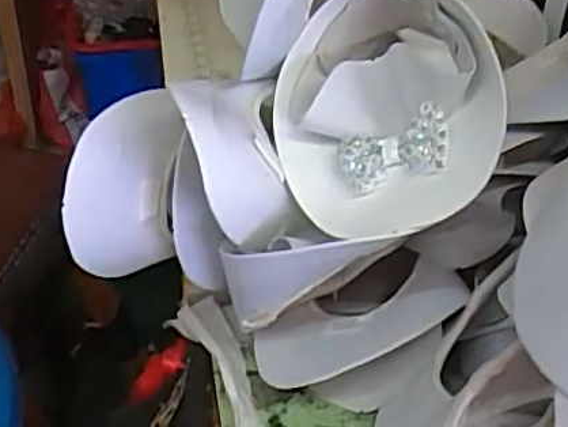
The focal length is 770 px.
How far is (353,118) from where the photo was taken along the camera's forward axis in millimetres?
383

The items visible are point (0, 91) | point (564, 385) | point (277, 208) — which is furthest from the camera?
point (0, 91)

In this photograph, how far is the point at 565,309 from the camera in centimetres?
30.0

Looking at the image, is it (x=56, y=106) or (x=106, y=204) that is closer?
(x=106, y=204)

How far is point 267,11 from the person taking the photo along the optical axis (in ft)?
1.21

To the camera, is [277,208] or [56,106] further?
[56,106]

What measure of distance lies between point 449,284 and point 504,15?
263 mm

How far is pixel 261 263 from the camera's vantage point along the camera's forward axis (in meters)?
0.36

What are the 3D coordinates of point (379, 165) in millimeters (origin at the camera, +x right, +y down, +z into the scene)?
(46, -23, 367)

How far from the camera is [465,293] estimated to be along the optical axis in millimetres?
416

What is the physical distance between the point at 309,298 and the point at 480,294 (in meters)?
0.10

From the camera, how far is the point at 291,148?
38.8 cm

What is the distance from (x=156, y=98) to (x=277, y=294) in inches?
5.50

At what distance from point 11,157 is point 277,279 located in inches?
32.43

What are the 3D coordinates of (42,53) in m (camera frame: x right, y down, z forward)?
(-0.576, -0.381, 1.814)

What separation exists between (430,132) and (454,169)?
0.02 metres

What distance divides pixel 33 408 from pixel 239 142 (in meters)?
0.77

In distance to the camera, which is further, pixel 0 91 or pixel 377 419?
pixel 0 91

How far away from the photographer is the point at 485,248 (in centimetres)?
43.6

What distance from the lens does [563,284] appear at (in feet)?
0.99

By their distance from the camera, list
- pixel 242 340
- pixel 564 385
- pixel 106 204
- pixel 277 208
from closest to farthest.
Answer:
pixel 564 385, pixel 277 208, pixel 106 204, pixel 242 340

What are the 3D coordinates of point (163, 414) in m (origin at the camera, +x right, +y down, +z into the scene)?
(-0.072, 0.121, 0.464)

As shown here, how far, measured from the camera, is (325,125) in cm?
38.3
